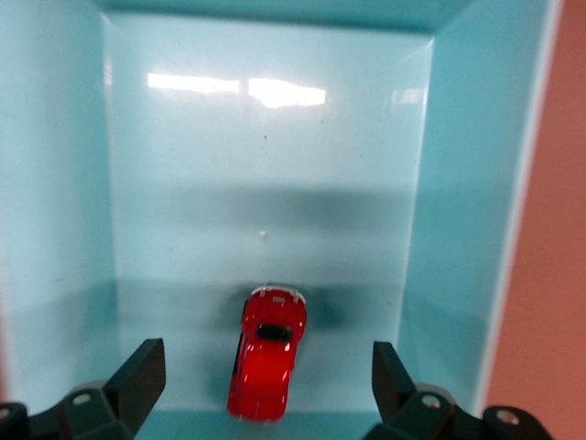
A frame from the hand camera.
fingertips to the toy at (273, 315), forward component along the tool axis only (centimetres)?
7.1 centimetres
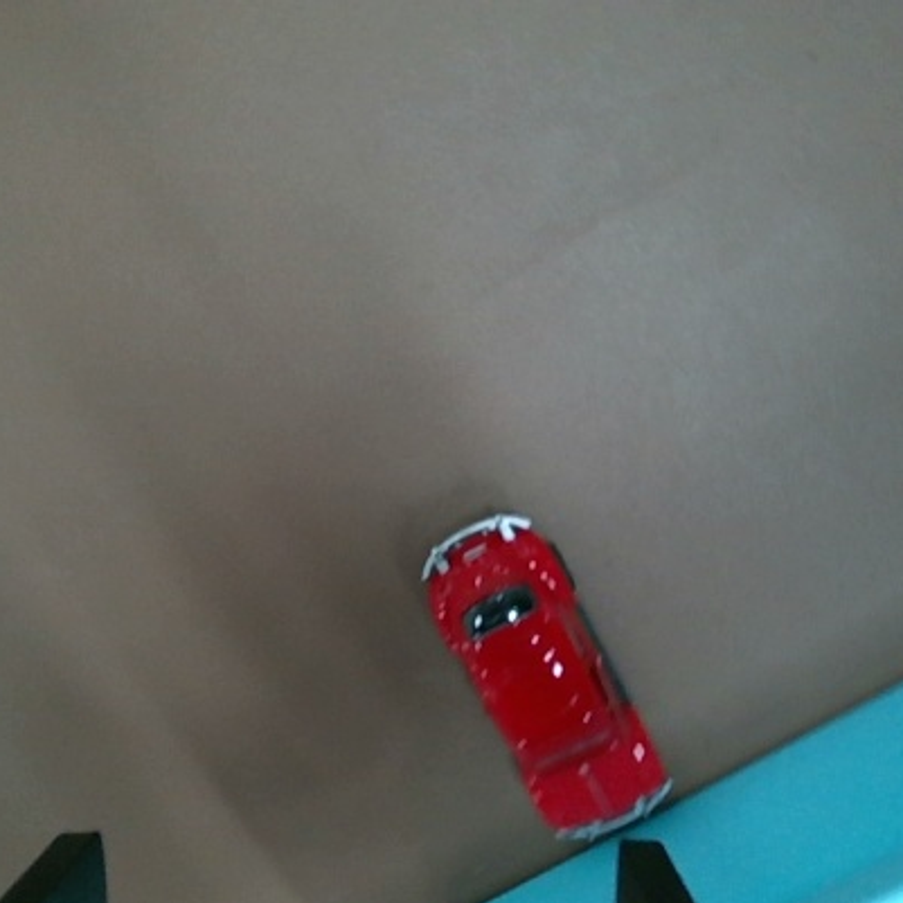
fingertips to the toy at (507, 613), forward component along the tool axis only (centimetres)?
11.3 centimetres
